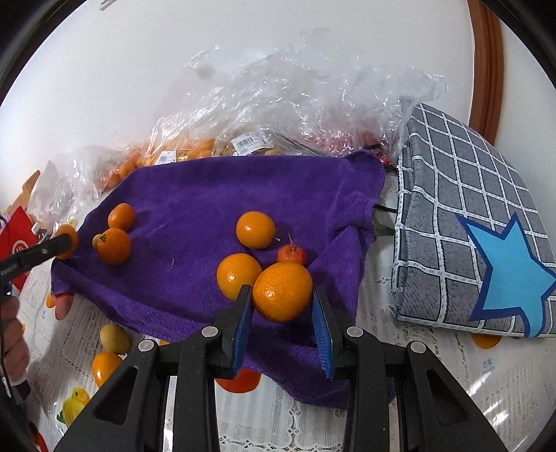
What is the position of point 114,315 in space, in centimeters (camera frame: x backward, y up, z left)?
(-13.3, -6.8, 14.4)

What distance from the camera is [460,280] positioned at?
4.71 inches

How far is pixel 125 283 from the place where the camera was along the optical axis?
0.555 feet

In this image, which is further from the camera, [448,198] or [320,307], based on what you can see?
[448,198]

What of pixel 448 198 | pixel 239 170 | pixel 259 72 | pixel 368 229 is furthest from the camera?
pixel 259 72

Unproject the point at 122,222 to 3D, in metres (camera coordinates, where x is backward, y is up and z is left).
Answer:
(-0.212, 0.018, 0.199)

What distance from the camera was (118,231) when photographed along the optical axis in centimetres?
18.0

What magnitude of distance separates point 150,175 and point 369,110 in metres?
0.322

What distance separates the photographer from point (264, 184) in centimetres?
24.8

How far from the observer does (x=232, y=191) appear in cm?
25.4

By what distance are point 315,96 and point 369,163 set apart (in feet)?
0.425

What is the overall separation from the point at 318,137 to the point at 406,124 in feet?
0.394

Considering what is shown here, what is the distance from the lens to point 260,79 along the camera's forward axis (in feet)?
0.924

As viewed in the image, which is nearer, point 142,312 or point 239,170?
point 142,312

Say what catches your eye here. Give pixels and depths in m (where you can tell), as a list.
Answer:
- blue star (509,272)
- small smooth orange kumquat (282,291): 0.101 m
- stem (290,239)

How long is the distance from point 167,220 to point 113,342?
0.156 metres

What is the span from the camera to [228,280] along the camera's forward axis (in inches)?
5.40

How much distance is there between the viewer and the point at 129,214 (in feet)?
0.722
